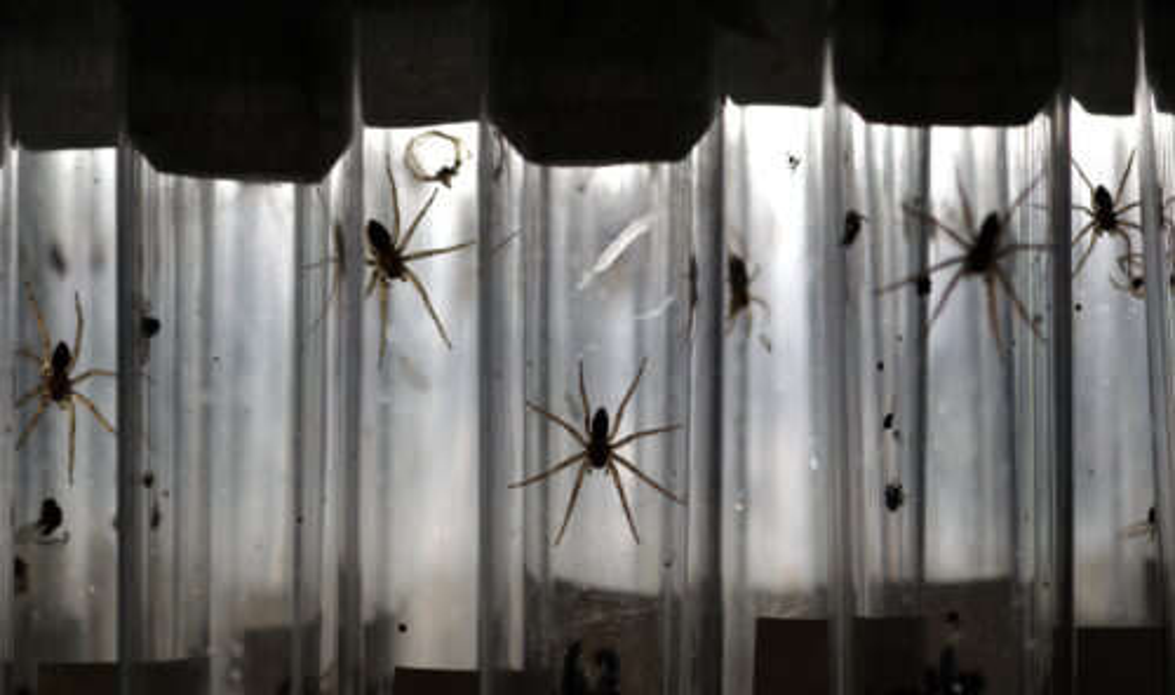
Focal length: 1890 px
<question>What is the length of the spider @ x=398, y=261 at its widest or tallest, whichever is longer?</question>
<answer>1.9 centimeters</answer>
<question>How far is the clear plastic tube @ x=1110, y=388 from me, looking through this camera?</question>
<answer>17.5 centimeters</answer>
